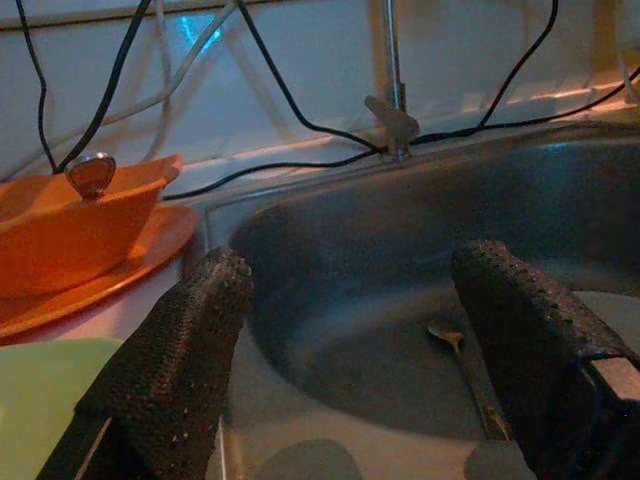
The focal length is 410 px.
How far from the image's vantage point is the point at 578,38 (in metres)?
0.58

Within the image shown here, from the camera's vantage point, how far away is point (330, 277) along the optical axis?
460 millimetres

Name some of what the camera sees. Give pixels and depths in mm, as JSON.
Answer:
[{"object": "small spoon", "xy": [442, 332], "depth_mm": 435}]

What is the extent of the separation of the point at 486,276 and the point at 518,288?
1.3 cm

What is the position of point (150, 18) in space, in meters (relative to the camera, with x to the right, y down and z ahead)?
(-0.176, -0.225, 0.407)

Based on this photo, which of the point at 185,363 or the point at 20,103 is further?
the point at 20,103

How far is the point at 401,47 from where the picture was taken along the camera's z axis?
1.688 feet

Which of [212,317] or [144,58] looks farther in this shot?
[144,58]

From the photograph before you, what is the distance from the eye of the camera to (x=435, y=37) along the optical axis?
52.2 cm

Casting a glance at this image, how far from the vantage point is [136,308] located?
235 millimetres

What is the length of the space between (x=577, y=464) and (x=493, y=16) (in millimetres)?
603

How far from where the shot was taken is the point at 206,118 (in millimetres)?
471

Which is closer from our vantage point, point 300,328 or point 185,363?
point 185,363

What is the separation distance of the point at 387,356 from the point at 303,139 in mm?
279

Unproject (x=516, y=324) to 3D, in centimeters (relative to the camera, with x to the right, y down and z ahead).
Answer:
(3.7, 1.6, 7.6)

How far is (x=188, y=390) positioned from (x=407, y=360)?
37.2cm

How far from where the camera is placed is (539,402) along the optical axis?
69mm

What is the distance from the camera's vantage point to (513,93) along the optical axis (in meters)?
0.59
